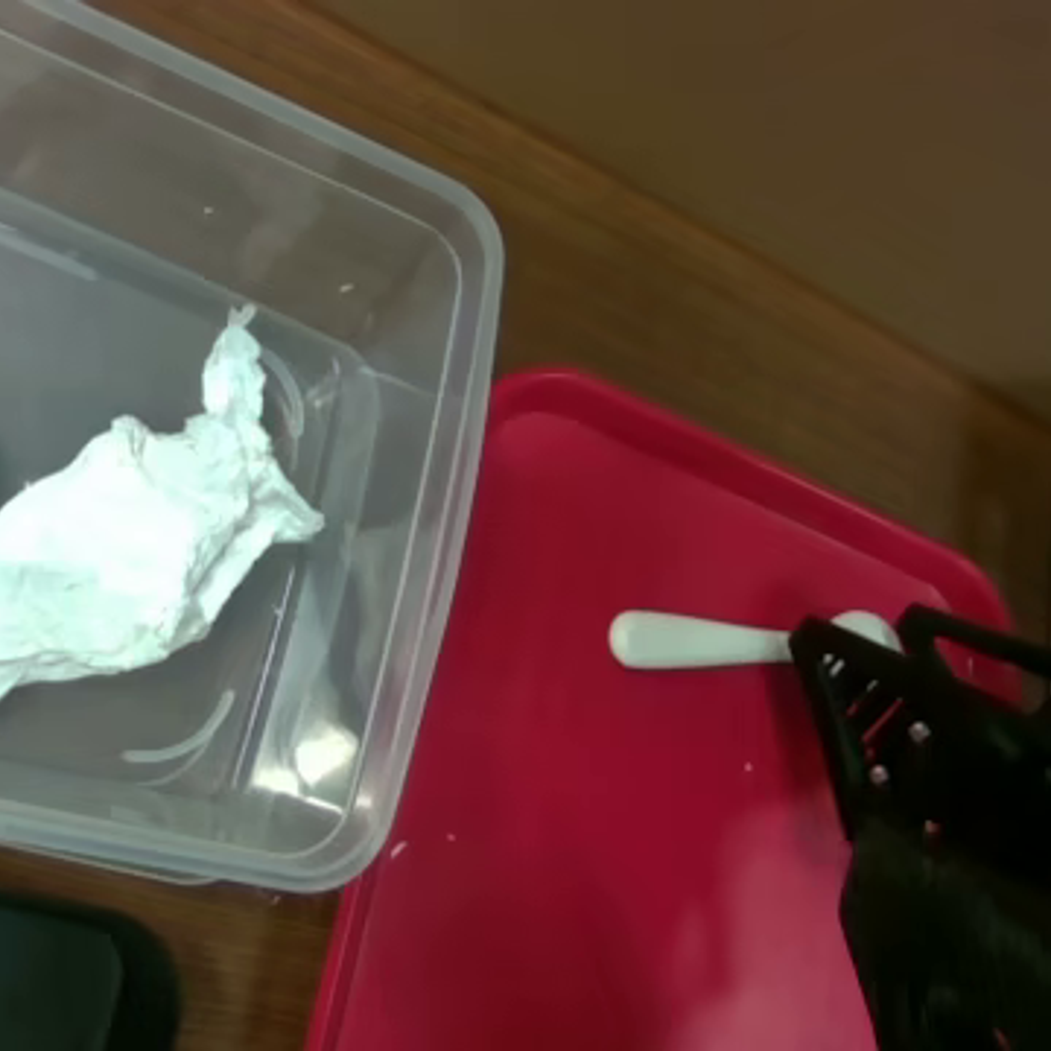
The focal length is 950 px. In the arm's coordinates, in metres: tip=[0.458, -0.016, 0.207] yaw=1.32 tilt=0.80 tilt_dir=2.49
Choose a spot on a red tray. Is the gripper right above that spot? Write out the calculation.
Red tray: pixel (588, 909)
Spot straight below the gripper: (122, 806)
Gap right in the picture ≈ 0.167 m
Gap up in the picture ≈ -0.036 m
Picture right, in the arm's axes = (cos(yaw), sin(yaw)) = (cos(1.32), sin(1.32)) = (0.248, 0.969)
Picture up, in the arm's axes = (-sin(yaw), cos(yaw)) = (-0.969, 0.248)
Move = gap right · picture right + gap up · picture up = 0.167 · (0.248, 0.969) + (-0.036) · (-0.969, 0.248) = (0.076, 0.153) m
Goal = tip + move = (0.458, -0.016) + (0.076, 0.153) = (0.534, 0.137) m
Length of the move = √(0.076² + 0.153²) = 0.171 m
Lined up (within 0.02 m)? 0.171 ≥ 0.02, so no
